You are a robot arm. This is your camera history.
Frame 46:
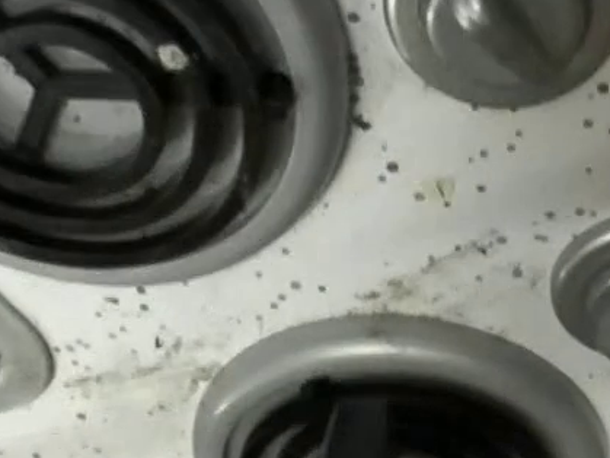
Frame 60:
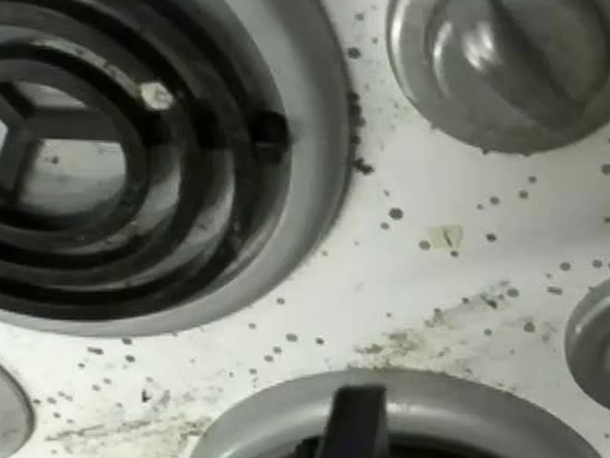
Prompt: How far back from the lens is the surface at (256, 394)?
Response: 30.1cm

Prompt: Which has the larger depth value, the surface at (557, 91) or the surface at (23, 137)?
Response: the surface at (23, 137)

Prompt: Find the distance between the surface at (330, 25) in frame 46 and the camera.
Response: 24.7cm

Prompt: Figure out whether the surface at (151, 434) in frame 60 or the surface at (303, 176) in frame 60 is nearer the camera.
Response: the surface at (303, 176) in frame 60

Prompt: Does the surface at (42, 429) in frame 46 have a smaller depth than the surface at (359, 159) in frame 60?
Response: no

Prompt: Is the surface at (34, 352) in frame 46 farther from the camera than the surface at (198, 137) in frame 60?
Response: yes

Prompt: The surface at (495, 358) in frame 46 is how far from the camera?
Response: 30.4cm

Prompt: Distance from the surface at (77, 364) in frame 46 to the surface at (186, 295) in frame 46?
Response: 5.1cm

